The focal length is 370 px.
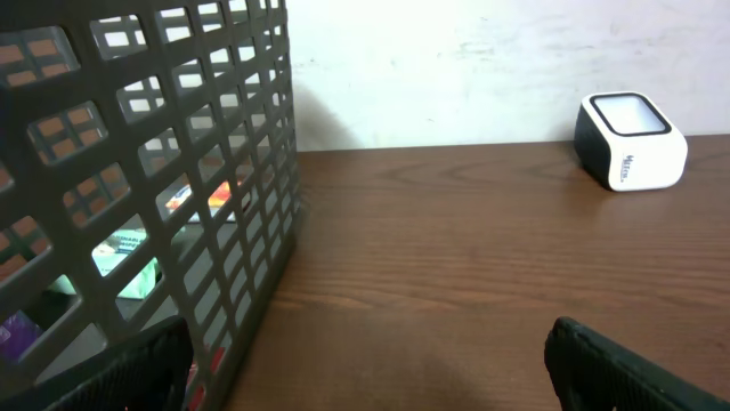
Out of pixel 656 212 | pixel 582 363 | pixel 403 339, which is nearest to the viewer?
pixel 582 363

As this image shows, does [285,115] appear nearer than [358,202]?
Yes

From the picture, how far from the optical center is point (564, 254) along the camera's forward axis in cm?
35.4

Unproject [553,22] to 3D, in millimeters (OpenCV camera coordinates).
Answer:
(253, -249, 496)

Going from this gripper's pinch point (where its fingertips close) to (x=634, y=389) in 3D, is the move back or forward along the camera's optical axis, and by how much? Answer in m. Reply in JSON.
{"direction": "back", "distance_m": 0.030}

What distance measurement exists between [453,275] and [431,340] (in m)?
0.076

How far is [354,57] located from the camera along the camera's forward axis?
535 mm

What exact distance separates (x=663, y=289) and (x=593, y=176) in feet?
0.671

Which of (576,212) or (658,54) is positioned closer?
(576,212)

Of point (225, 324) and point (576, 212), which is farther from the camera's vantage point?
point (576, 212)

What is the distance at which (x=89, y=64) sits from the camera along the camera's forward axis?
0.121 metres

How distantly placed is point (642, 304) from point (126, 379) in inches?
13.99

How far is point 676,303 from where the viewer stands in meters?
0.296

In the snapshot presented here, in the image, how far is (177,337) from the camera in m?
0.089

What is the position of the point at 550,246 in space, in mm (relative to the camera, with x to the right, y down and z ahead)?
(182, 39, 366)

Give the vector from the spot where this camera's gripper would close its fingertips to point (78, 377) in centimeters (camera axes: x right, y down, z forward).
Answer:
(-4.9, -0.4, -3.2)

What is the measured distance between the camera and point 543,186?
0.463 m

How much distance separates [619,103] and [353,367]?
45.4 cm

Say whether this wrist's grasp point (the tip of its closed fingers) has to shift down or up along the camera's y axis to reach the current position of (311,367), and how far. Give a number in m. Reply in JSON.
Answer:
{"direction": "down", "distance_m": 0.085}

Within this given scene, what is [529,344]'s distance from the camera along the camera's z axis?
274 millimetres

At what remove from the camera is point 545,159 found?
1.731 feet

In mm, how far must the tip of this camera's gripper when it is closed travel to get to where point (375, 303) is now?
230

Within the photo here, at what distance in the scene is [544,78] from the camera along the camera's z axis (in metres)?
0.535

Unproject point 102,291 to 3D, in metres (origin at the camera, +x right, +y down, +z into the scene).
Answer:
(-0.096, 0.031, 0.133)

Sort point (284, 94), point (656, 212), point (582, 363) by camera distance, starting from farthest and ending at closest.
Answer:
point (656, 212), point (284, 94), point (582, 363)

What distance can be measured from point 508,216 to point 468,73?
0.239 meters

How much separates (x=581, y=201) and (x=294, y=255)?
33.2cm
